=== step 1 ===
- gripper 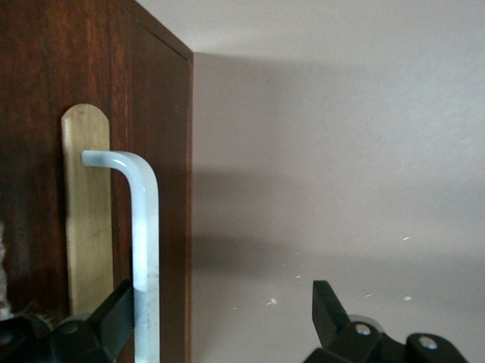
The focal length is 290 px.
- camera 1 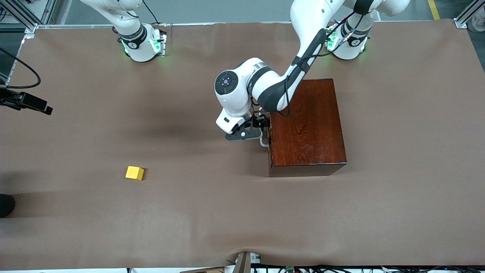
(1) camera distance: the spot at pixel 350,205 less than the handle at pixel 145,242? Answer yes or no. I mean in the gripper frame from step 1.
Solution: no
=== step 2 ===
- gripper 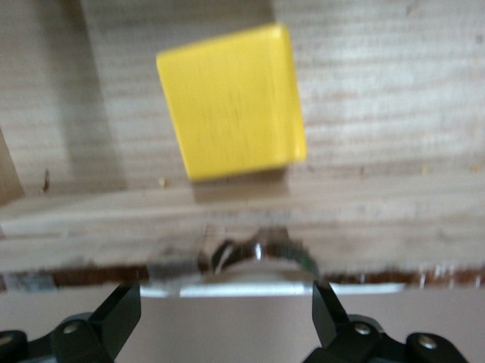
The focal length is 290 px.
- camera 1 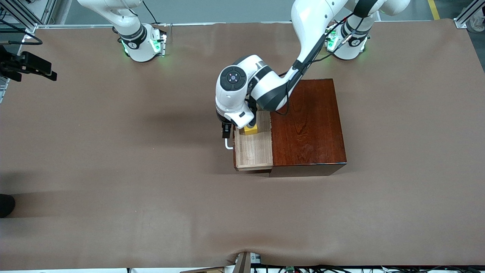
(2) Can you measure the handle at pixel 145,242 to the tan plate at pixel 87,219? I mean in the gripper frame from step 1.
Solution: approximately 3.6cm
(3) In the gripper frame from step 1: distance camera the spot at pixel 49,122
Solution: approximately 11.9cm
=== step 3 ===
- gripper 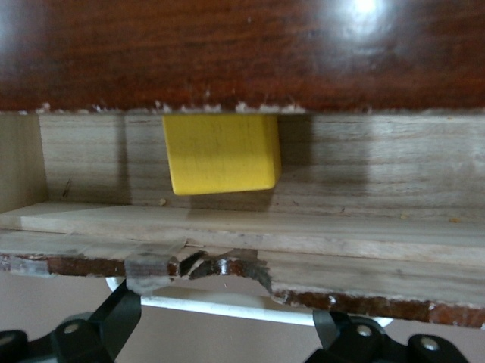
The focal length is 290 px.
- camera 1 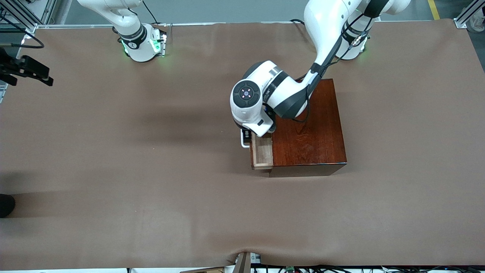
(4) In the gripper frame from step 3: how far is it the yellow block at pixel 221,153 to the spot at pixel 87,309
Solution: approximately 26.5cm
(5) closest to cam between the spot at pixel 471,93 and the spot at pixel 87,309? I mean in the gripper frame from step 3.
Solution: the spot at pixel 471,93
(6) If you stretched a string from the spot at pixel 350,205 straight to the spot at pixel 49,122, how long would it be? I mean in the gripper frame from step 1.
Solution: approximately 22.7cm
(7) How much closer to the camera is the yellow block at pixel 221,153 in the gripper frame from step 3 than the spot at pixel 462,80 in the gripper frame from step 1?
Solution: 9.6cm
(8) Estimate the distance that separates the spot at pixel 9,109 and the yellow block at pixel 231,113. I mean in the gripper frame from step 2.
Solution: approximately 17.2cm
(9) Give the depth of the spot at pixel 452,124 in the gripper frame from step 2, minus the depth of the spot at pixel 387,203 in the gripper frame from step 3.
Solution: 3.5cm
